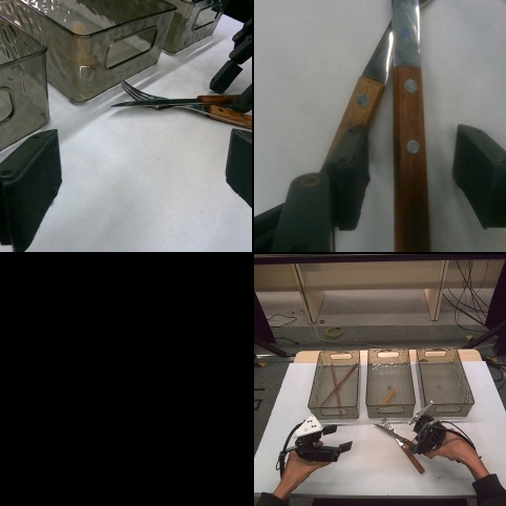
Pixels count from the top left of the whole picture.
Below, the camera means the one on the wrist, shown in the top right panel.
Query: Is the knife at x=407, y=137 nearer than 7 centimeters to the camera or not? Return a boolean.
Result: False
